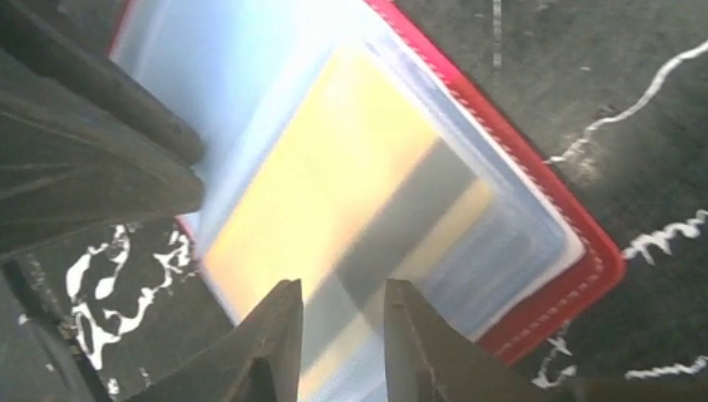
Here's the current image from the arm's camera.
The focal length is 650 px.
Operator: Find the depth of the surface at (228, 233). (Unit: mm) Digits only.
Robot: 190
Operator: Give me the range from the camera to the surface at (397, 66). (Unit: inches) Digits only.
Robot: 6.1
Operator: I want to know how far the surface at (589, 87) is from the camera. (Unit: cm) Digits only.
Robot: 13.6
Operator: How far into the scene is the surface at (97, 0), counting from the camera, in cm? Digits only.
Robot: 22.6
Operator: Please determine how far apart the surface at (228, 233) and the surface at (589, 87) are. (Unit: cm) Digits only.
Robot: 10.7
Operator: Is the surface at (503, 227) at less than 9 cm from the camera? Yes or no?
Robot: no
